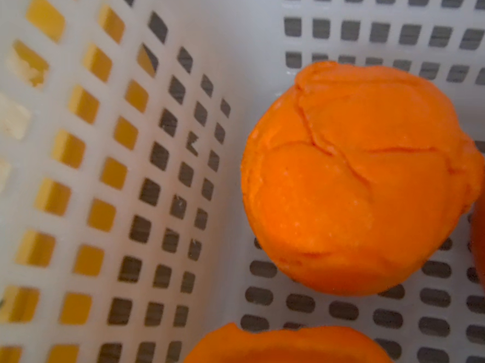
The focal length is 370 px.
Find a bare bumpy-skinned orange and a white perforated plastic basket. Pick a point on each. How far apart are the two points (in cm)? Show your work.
Bare bumpy-skinned orange: pixel (363, 167), depth ~ 8.6 cm
White perforated plastic basket: pixel (19, 249), depth ~ 7.8 cm
Offset in the image plane ~ 7.6 cm
Depth offset = 8.6 - 7.8 = 0.8 cm
Total distance = sqrt(offset in the image plane**2 + depth offset**2) = sqrt(7.6**2 + 0.8**2) = 7.6 cm
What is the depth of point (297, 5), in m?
0.129
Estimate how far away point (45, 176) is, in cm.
7.9
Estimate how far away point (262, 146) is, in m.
0.096
